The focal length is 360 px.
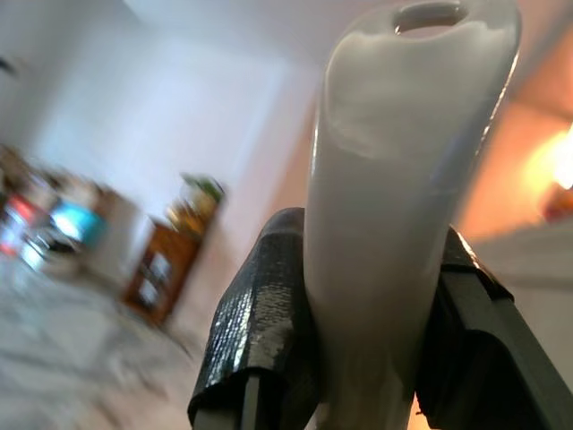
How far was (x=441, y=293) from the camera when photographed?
59 mm

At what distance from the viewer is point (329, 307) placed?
5.9cm

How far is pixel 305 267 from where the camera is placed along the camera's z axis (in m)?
0.061

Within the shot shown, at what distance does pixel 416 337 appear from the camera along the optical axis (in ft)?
0.199

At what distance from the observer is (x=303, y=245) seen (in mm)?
61

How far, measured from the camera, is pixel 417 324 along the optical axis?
6.0 centimetres

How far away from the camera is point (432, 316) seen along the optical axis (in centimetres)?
6.0

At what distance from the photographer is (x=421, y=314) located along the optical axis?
59 millimetres

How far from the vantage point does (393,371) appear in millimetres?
63
